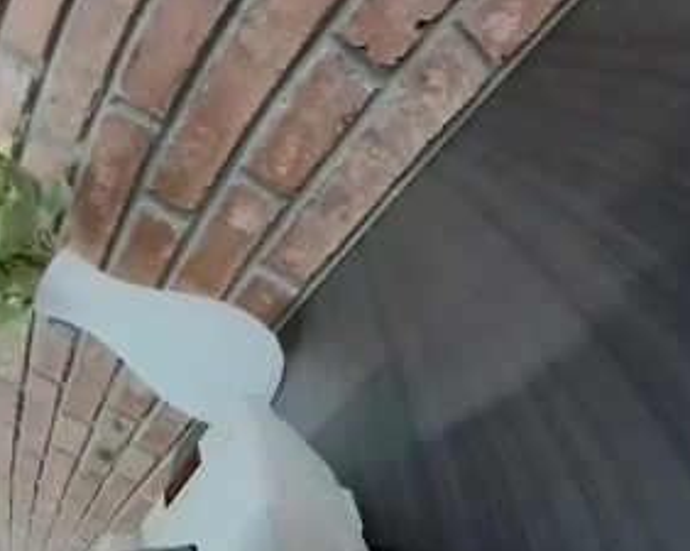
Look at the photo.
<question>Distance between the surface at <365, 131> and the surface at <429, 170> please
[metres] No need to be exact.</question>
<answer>roughly 0.06 meters</answer>
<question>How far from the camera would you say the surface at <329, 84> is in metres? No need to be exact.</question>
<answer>It's about 0.30 meters away.</answer>
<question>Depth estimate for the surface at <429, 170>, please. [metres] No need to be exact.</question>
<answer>I'd estimate 0.31 meters.</answer>
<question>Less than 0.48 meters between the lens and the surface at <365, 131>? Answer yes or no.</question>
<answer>Yes.</answer>
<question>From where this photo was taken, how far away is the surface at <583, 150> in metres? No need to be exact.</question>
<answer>It's about 0.18 meters away.</answer>
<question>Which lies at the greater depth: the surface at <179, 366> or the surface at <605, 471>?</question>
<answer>The farther one is the surface at <179, 366>.</answer>
